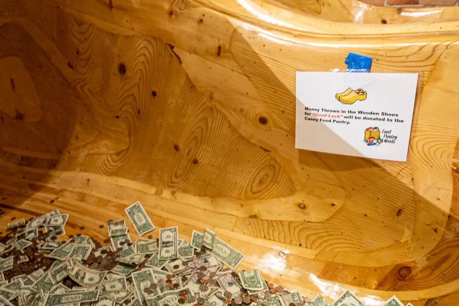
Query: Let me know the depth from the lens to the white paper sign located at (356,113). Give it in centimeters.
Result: 94.2
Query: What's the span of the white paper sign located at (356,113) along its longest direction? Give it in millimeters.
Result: 259
